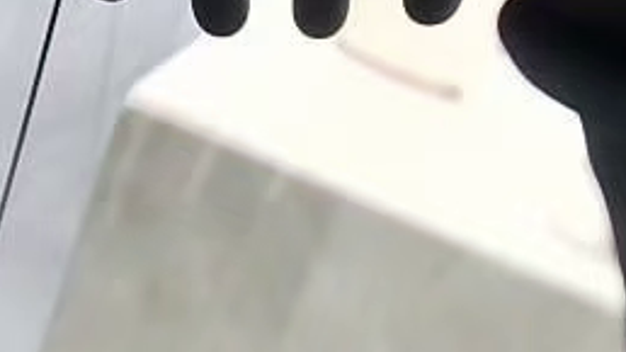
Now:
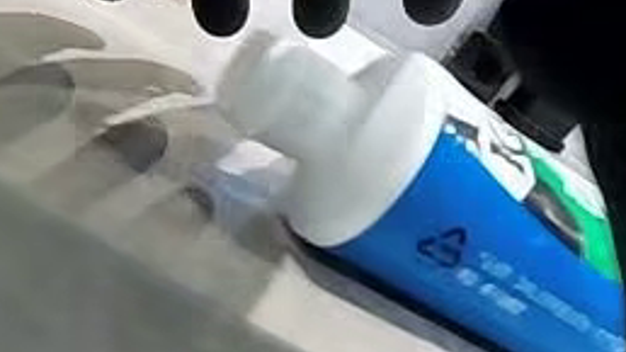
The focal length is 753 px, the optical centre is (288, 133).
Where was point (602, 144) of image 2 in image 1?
on the gripper
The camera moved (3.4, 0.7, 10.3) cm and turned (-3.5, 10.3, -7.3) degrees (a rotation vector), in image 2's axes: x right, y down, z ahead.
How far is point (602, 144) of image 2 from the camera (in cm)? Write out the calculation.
In image 1: it moves with the camera, so can't triangulate
Depth ≈ 5.8 cm
